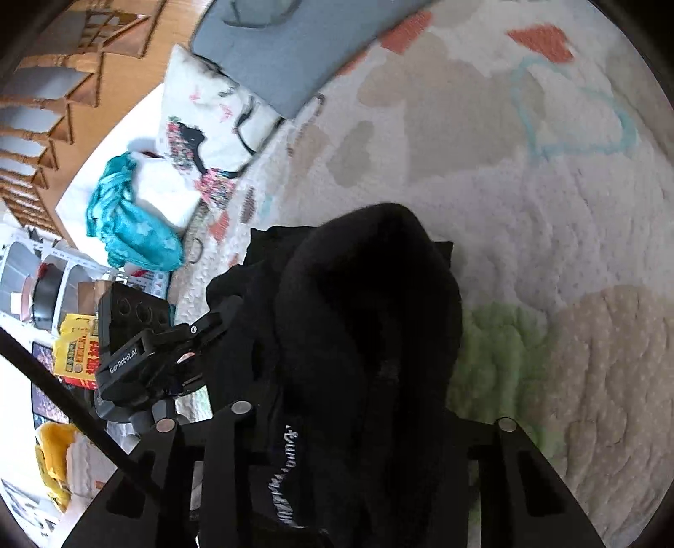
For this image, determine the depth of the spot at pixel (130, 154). 59.4 cm
